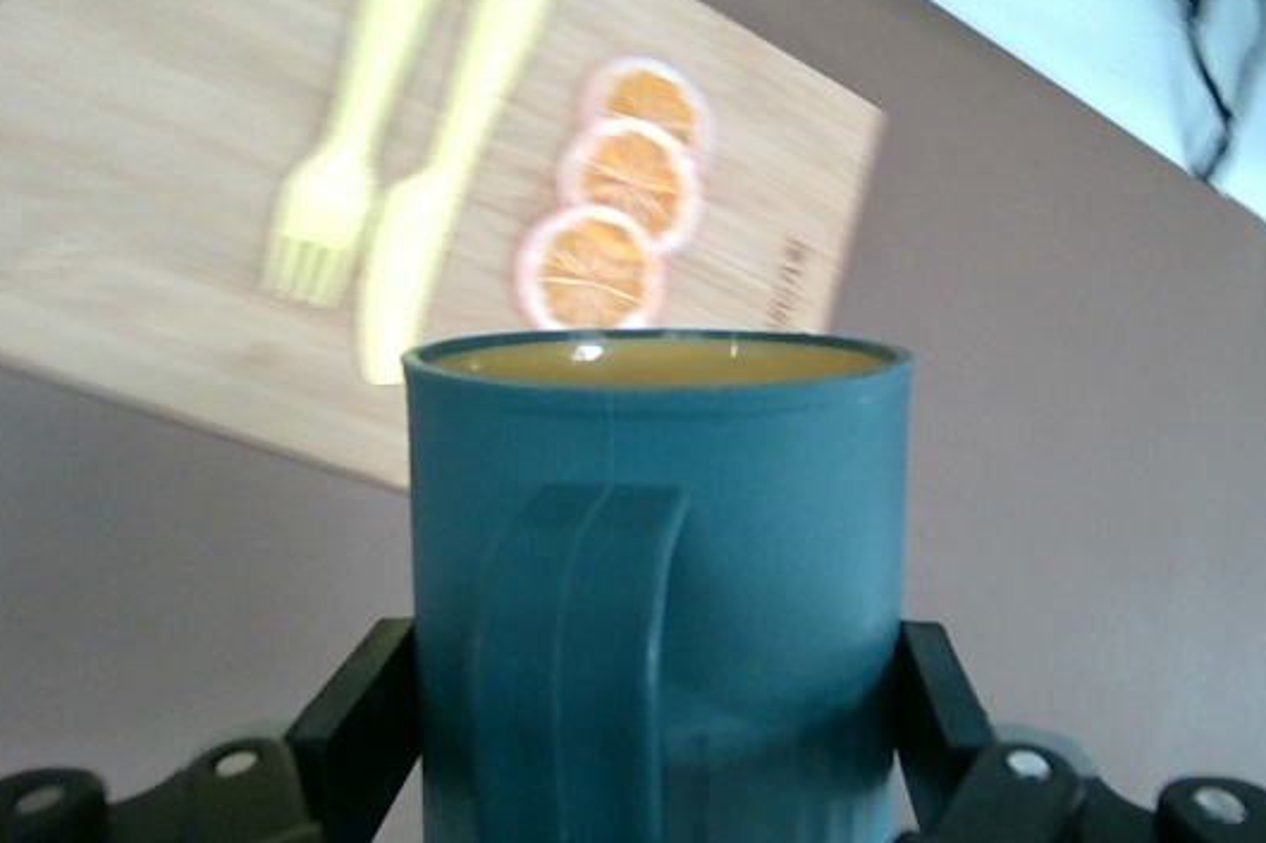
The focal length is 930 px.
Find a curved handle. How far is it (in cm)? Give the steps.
Position in the image: (574, 583)
Opposite edges: (469, 683), (657, 698)
Span in the image = √((657 − 469)² + (698 − 683)²) = 189 px
Real span ≈ 2.0 cm
Depth = focal length × real span / span in the image = 930 × 2.0 / 189 = 9.8 cm
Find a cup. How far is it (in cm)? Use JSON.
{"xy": [658, 517], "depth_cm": 10.2}
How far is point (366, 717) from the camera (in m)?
0.127
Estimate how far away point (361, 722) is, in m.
0.126
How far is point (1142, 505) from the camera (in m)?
0.519
